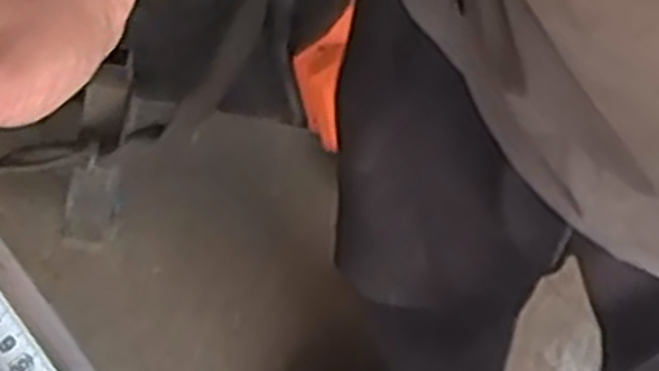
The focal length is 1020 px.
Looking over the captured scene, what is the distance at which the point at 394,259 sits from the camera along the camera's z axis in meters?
0.794

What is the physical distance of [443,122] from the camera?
0.612m

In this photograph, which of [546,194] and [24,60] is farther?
[546,194]

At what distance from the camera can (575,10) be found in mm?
349

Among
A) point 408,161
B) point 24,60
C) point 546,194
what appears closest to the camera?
point 24,60

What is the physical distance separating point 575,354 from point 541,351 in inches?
1.77

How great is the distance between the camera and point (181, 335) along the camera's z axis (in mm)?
1322

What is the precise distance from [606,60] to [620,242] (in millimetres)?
175

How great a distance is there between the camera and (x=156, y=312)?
4.320 feet

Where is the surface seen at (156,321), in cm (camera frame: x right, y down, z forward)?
(-22.3, 17.5, 131.3)

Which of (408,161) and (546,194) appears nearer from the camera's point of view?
(546,194)

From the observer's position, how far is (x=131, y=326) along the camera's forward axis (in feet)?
4.266

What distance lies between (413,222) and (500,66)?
0.923ft

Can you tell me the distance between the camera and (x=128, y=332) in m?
1.298

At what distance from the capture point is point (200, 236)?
4.446 ft

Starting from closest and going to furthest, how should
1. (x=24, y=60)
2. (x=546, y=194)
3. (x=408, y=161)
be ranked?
(x=24, y=60), (x=546, y=194), (x=408, y=161)

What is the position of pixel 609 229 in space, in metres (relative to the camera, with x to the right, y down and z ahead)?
(0.135, 0.021, 0.507)

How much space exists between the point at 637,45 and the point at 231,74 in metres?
0.836

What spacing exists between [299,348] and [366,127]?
28.93 inches

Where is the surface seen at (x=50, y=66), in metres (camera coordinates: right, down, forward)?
(-0.091, -0.039, 0.324)

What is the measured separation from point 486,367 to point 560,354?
0.348 m

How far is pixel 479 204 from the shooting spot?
2.180ft
